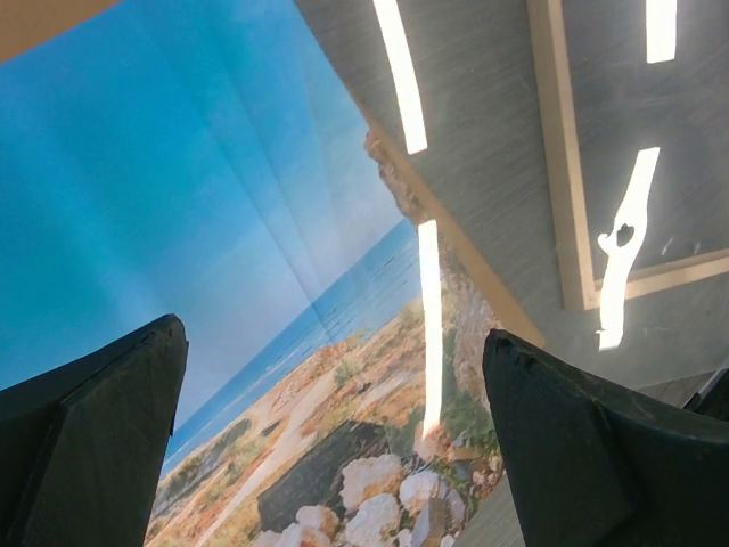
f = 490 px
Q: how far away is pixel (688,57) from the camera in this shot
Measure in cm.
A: 51.5 centimeters
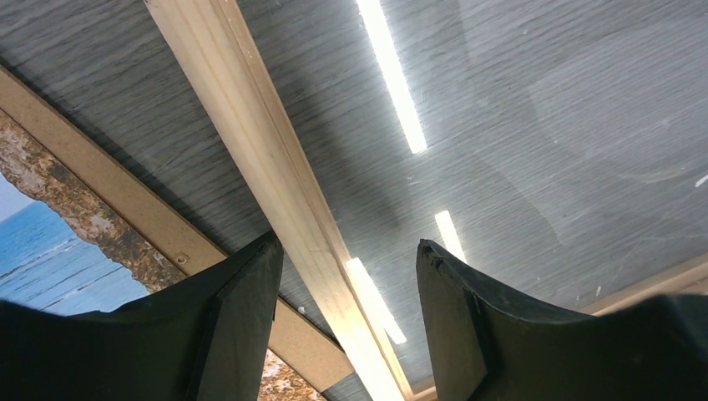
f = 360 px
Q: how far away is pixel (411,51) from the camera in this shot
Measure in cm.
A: 12.7 centimeters
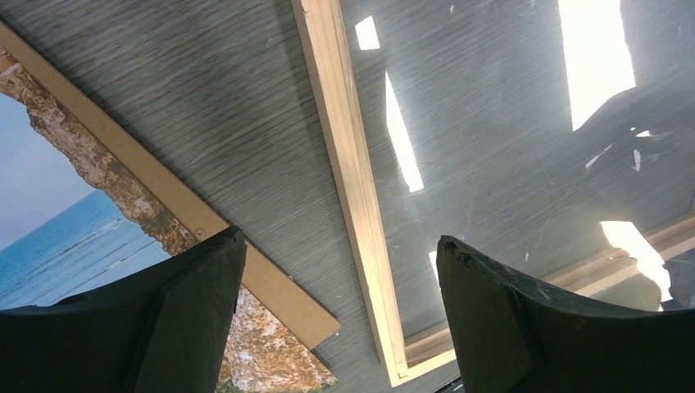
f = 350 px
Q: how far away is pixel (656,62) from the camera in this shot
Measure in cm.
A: 23.7 centimeters
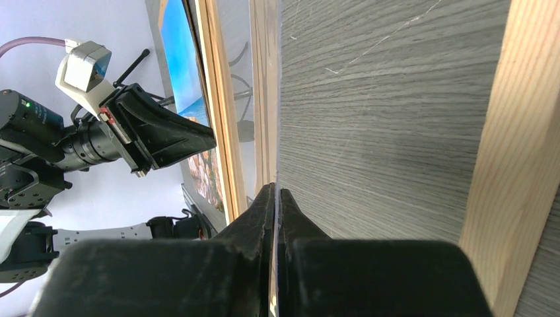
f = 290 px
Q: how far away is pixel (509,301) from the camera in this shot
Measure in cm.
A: 10.7 centimeters
